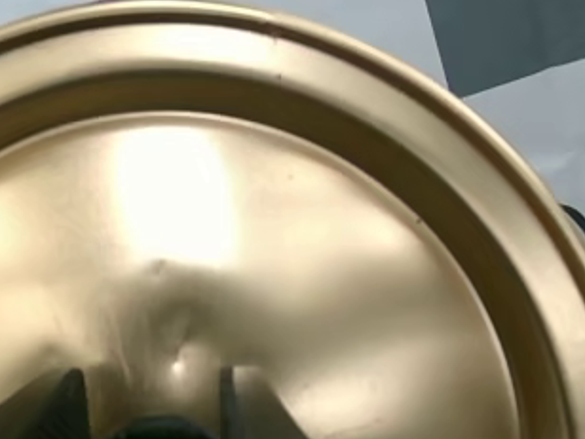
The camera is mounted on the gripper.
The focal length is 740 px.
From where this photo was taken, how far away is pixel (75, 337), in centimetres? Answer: 14.4 centimetres
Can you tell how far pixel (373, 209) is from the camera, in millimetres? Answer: 154 millimetres
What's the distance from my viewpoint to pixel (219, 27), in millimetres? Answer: 148 millimetres
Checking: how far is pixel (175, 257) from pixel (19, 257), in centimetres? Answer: 3.2 centimetres
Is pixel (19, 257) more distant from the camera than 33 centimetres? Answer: no
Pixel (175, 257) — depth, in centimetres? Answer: 14.8 centimetres
